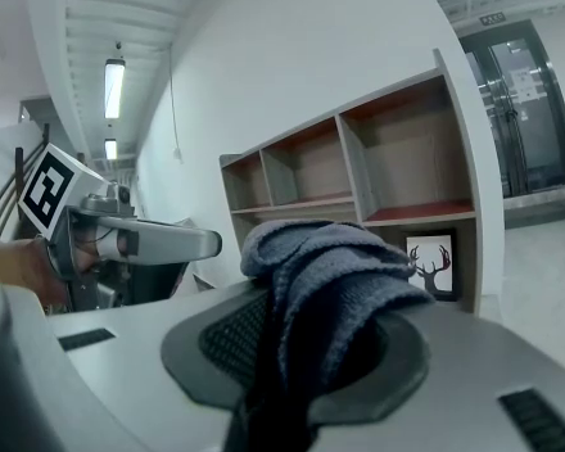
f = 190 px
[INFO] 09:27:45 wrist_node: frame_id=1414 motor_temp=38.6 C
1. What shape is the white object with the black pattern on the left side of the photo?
It is shaped like a cube.
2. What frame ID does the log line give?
The frame ID is 1414.
3. I'd like the distance from the camera to the cloth located at (326, 274). No need to be exact.
That's 80 millimetres.
4. I'd like the distance from the camera to the spot at (320, 266). No need to be exact.
Close to 85 millimetres.
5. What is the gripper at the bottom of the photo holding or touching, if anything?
It is touching a bunched-up, blue-grey cloth.
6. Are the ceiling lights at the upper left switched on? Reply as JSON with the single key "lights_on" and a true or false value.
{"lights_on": true}
